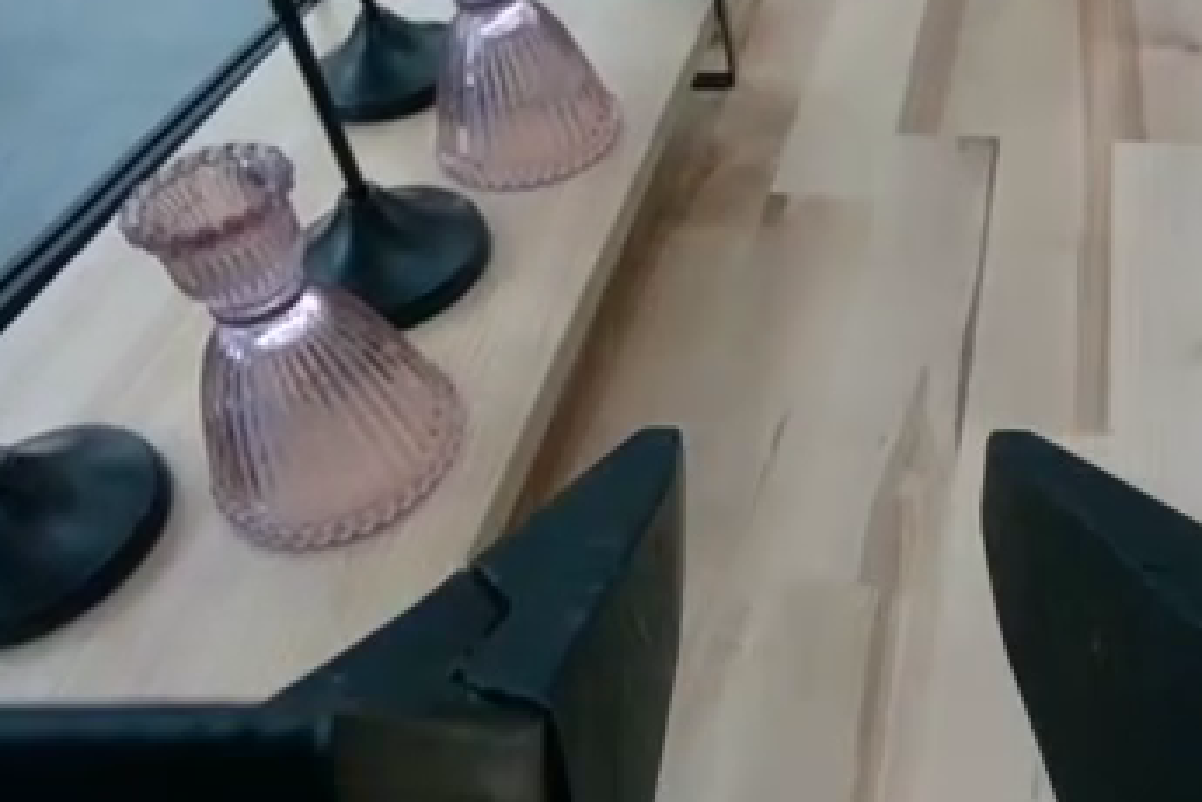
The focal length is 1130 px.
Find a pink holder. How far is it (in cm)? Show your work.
Position in the image: (294, 353)
Opposite edges: (145, 185), (392, 523)
Size in the image = sqrt((392 - 145)^2 + (523 - 185)^2) = 419 px
Actual size: about 10.2 cm
Depth = focal length * actual size / size in the image = 1130 * 10.2 / 419 = 27.5 cm
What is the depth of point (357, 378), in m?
0.285
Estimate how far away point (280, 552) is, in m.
0.289
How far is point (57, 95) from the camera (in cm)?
241.7
